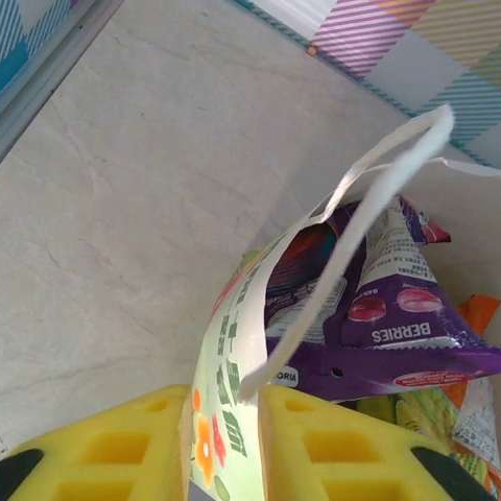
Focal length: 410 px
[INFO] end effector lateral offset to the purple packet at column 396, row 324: 7.5 cm right
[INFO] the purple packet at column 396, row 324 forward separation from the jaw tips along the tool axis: 7.8 cm
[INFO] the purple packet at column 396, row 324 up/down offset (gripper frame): 3.4 cm down
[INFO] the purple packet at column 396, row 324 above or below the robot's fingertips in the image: above
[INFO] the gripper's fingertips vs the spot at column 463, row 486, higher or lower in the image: higher
